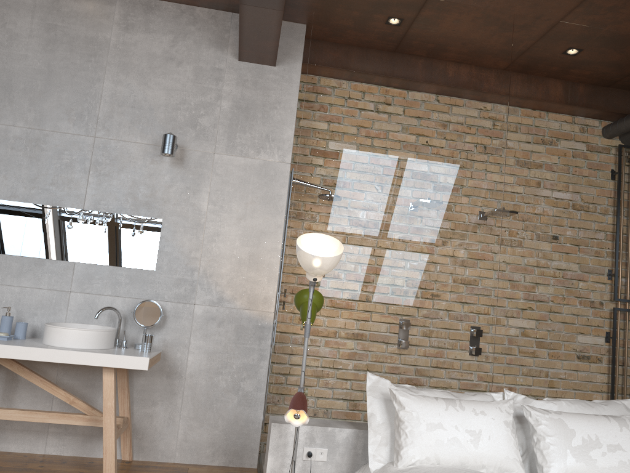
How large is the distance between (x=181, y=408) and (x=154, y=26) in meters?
2.83

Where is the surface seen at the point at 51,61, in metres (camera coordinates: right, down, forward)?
(-1.93, -1.28, 4.01)

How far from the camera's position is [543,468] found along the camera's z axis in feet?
9.47

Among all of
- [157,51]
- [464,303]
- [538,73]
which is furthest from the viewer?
[157,51]

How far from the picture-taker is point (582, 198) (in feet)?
12.3

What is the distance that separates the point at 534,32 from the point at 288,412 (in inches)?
121

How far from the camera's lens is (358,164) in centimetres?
357

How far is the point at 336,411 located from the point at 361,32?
2481 millimetres

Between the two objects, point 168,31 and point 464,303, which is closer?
point 464,303

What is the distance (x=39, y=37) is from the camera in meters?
4.02

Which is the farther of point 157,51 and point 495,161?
point 157,51

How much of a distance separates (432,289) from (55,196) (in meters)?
2.72

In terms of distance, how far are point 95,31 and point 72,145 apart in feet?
2.90

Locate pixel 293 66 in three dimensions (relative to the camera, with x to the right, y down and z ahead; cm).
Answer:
(-17, -133, 425)

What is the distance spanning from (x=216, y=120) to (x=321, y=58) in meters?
0.98

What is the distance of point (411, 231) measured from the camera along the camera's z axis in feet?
11.7

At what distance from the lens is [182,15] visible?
4.18m

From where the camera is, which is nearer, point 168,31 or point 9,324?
point 9,324

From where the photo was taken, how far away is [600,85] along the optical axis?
3883mm

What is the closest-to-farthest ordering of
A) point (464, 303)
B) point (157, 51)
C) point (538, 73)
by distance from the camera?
point (464, 303) < point (538, 73) < point (157, 51)

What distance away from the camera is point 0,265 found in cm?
380

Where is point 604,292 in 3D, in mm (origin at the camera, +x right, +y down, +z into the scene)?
(1965, 382, 3705)

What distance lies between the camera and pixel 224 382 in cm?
391
